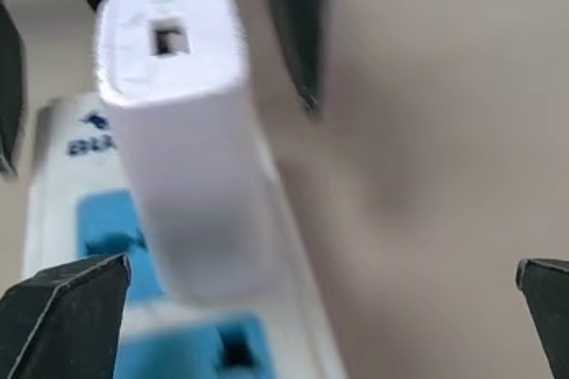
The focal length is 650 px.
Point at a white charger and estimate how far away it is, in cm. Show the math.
Location: (169, 41)
Endpoints: (120, 152), (258, 131)
Apparent size = √((258 − 120)² + (152 − 131)²) = 140 px
Real size ≈ 2.5 cm
Depth = focal length × real size ÷ apparent size = 650 × 2.5 ÷ 140 = 11.6 cm
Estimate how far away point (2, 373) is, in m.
0.063
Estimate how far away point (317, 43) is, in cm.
16.9
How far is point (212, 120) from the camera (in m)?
0.112
